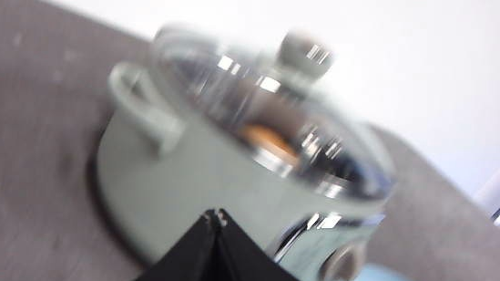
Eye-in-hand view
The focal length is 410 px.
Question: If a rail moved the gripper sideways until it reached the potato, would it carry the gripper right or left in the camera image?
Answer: right

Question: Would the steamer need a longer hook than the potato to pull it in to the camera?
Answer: no

